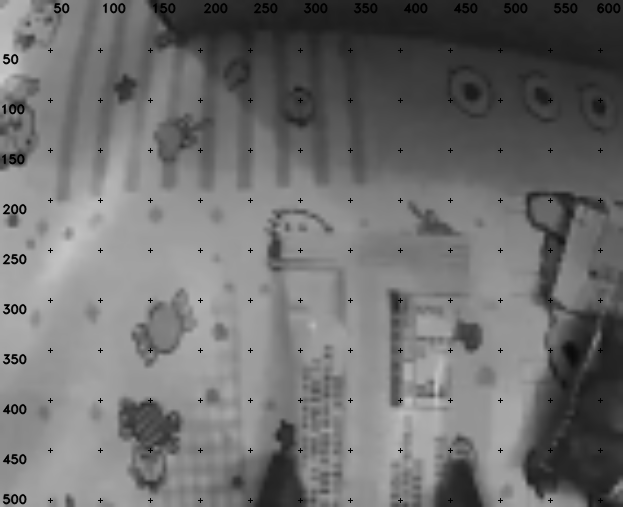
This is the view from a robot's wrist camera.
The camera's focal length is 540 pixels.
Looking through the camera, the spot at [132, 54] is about 14.1 cm away.
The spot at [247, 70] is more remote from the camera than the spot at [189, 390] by 2.3 cm.
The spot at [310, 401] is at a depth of 11.4 cm.
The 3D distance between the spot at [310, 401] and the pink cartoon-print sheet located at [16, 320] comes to 7.7 cm.
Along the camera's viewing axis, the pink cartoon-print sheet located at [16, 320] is 12.0 cm out.
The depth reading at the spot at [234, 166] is 13.5 cm.
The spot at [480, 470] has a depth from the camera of 12.0 cm.
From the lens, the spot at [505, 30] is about 13.6 cm away.
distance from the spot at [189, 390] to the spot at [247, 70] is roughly 8.6 cm
